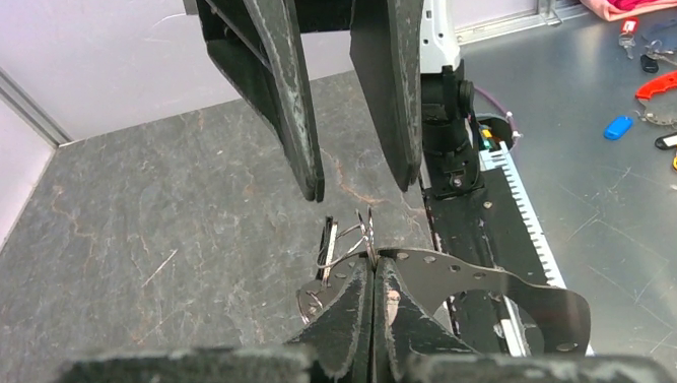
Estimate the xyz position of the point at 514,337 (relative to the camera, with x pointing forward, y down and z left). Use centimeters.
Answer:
(43.9, 15.4, -18.5)

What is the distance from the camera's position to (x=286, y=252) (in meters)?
0.605

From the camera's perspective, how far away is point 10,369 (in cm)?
60.6

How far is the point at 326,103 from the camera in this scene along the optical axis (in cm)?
80.3

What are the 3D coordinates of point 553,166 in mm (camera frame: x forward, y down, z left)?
(571, -35, -292)

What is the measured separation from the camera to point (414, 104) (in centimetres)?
12.7

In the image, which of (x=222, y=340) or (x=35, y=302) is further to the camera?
(x=35, y=302)

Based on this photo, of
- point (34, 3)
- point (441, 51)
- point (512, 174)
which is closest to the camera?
point (441, 51)

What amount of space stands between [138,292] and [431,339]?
63.6 centimetres

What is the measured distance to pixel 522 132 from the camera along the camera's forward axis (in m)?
0.626

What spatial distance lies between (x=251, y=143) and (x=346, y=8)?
0.632m

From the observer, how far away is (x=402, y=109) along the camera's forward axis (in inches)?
4.96

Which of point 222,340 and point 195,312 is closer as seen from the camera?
point 222,340

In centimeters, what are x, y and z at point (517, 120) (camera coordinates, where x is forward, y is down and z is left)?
(64.5, -10.8, -27.1)

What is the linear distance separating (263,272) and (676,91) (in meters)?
0.637

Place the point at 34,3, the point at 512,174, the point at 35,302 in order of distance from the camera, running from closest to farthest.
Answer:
1. the point at 512,174
2. the point at 35,302
3. the point at 34,3

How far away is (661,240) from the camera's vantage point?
459mm

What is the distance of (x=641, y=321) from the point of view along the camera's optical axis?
410mm

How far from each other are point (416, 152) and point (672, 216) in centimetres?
50.4

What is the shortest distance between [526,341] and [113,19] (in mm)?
834

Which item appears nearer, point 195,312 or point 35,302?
point 195,312

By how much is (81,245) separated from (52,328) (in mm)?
144

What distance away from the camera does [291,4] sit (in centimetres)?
11.8
